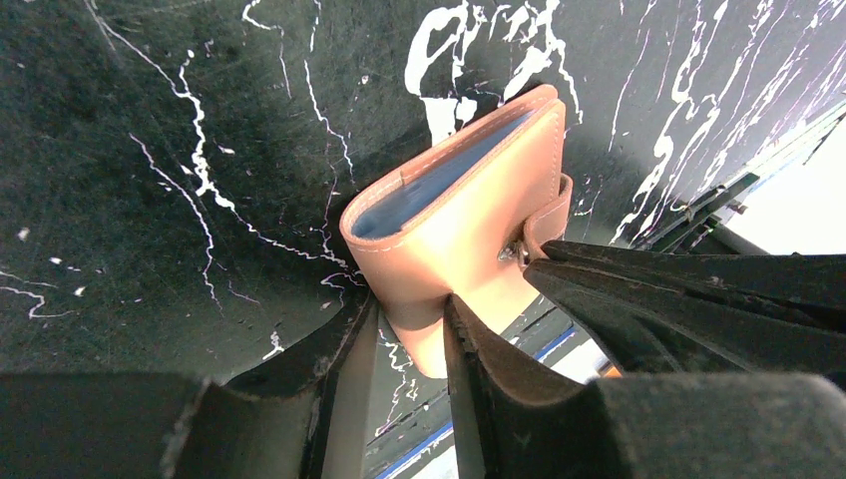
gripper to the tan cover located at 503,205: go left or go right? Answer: Right.
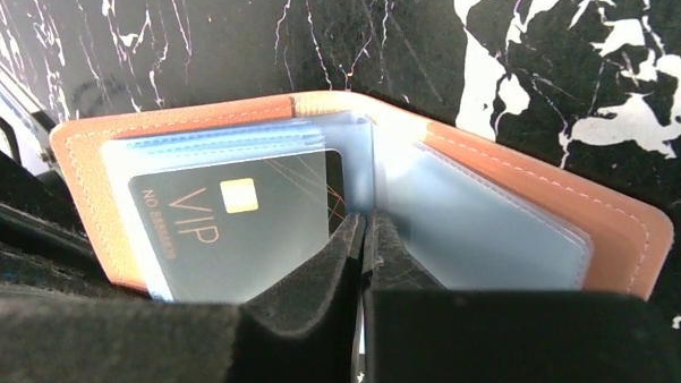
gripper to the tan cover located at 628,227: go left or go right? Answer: Right.
